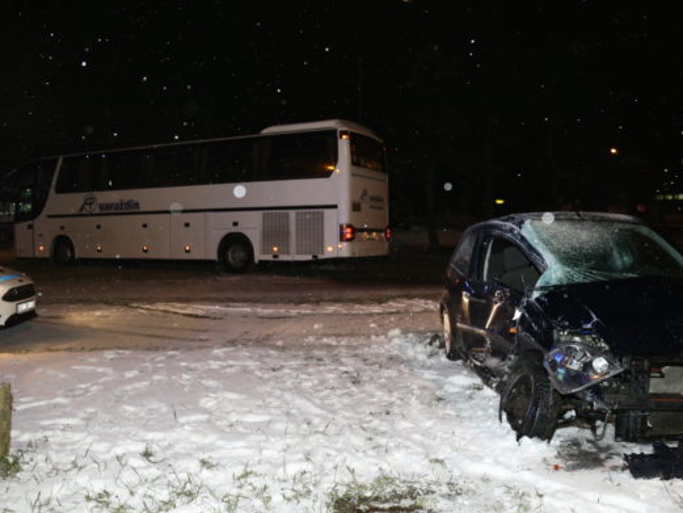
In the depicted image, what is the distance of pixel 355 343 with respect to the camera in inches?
335

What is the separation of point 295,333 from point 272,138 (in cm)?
913

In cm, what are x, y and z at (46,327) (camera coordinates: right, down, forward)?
(-462, 111, 1008)

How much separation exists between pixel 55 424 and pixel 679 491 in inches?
181

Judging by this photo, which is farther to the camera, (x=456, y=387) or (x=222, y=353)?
(x=222, y=353)

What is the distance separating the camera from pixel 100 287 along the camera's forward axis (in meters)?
15.1

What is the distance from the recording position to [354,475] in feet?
13.8

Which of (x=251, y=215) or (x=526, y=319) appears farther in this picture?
(x=251, y=215)

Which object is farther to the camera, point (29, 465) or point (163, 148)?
point (163, 148)

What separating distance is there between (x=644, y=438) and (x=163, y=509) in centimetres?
299

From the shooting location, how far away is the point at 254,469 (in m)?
4.31

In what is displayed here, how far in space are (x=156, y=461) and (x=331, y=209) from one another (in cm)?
1219

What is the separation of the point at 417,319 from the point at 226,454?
6.15 metres

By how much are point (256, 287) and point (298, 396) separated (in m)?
9.19

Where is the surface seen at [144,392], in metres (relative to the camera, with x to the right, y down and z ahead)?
(-1.87, 1.30, 6.11)

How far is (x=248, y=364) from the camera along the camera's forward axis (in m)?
7.28

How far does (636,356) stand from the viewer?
3973 millimetres

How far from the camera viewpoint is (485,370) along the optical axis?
567 cm

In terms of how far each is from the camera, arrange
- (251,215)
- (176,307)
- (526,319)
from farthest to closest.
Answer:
(251,215) > (176,307) > (526,319)

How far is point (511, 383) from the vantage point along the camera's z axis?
15.7ft

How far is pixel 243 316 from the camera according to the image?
35.9 feet

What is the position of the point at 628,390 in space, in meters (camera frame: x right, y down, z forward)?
(1.83, 0.85, 3.98)

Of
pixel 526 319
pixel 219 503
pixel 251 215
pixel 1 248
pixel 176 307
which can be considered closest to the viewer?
pixel 219 503
